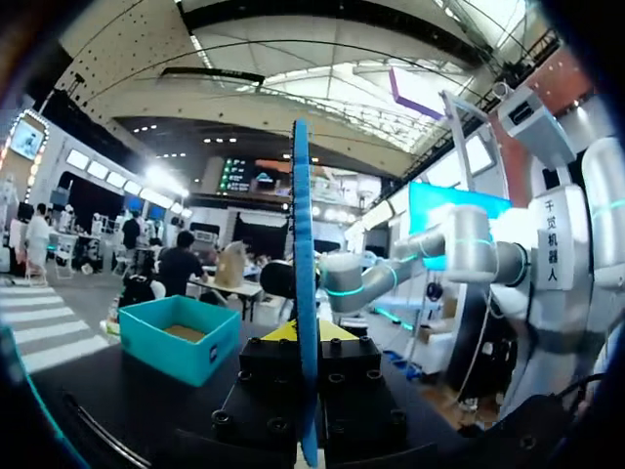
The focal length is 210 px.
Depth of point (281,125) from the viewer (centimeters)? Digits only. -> 519.5
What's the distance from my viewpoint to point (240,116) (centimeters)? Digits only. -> 504.6
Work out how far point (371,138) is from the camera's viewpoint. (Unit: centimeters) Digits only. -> 531.5
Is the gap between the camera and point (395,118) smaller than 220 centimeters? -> no
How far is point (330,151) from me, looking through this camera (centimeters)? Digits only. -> 590.3
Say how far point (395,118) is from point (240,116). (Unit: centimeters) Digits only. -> 432.4
